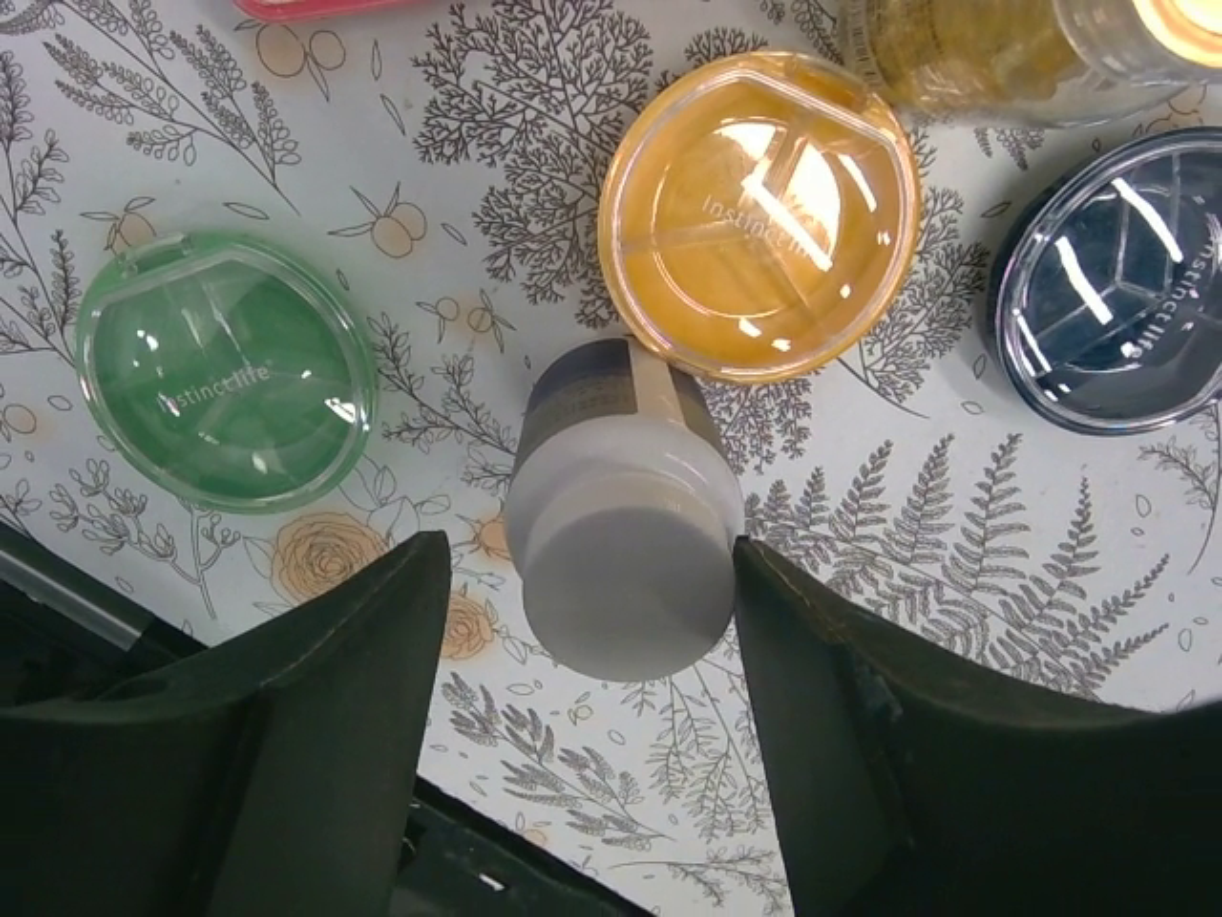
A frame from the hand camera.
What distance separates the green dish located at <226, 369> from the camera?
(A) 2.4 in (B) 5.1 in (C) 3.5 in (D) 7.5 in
(D) 7.5 in
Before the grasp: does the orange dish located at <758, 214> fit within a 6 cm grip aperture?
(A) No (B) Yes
(A) No
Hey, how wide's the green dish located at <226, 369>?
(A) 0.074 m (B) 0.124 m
(A) 0.074 m
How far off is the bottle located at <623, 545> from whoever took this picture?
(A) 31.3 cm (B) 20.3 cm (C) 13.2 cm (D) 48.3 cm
(C) 13.2 cm
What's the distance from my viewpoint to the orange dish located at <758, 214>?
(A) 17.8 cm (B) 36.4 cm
(A) 17.8 cm
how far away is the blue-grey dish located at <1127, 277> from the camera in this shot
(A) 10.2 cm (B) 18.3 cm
(B) 18.3 cm
